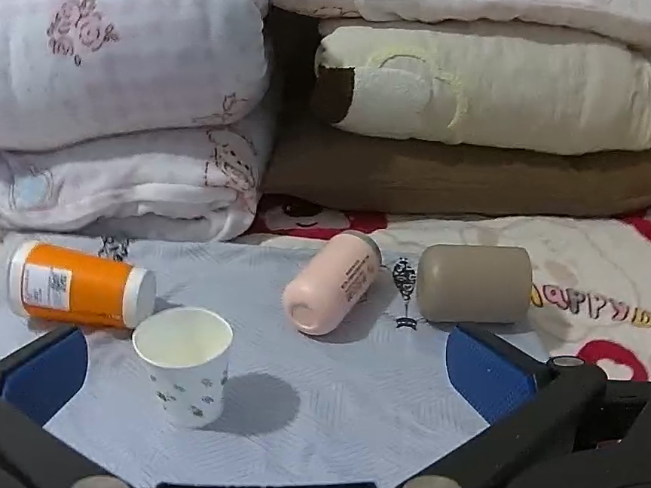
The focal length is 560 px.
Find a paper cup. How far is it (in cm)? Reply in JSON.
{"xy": [184, 375], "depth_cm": 38.2}
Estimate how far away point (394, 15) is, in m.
0.66
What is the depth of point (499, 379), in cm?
10.4
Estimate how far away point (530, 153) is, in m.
0.70
